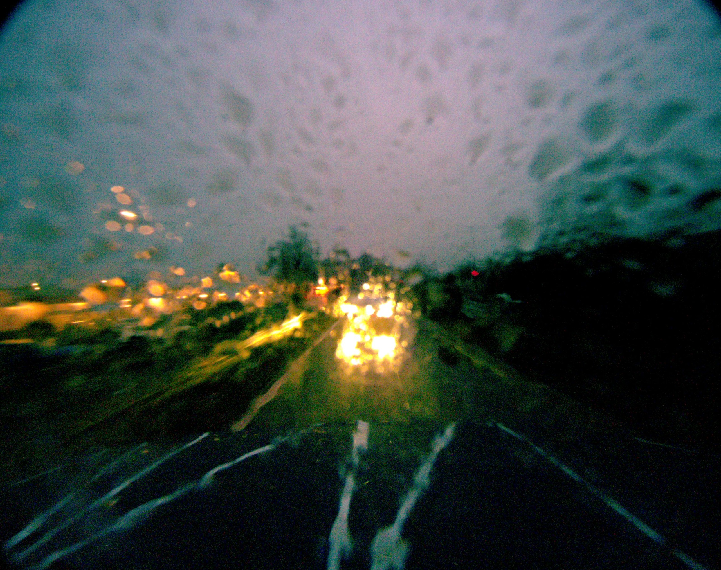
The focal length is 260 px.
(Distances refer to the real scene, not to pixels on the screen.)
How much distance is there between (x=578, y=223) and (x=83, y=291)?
4563cm

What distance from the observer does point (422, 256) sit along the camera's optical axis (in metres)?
19.5

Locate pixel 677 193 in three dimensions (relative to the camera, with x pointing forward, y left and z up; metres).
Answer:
(2.89, -3.52, 1.01)

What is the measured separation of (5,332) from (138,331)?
24791mm

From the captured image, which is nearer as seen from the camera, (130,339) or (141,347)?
(141,347)

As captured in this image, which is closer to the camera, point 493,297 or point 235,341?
point 235,341

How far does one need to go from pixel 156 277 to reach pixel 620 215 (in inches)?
3605

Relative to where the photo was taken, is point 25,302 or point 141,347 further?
point 25,302

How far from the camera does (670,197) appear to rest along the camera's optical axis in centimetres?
294

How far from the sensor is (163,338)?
1885 cm

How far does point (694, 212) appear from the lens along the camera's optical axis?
10.1 ft

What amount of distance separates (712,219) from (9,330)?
4562cm

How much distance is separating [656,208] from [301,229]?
18738 millimetres

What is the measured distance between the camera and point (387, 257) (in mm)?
54719

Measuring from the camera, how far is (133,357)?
1452cm

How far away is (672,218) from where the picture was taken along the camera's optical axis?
9.89ft

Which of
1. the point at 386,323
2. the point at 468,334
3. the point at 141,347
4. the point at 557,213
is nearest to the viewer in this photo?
the point at 557,213

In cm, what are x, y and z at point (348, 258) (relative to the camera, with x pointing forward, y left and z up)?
(3128, 139, 308)

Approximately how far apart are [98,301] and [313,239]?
35.4 m

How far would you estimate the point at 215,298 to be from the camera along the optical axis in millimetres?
55490

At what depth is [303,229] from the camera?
1979 centimetres

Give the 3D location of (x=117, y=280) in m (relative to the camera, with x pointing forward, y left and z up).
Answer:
(64.91, 58.70, 1.17)

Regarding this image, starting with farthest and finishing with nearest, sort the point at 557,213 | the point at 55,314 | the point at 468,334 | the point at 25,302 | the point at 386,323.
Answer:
1. the point at 55,314
2. the point at 25,302
3. the point at 386,323
4. the point at 468,334
5. the point at 557,213
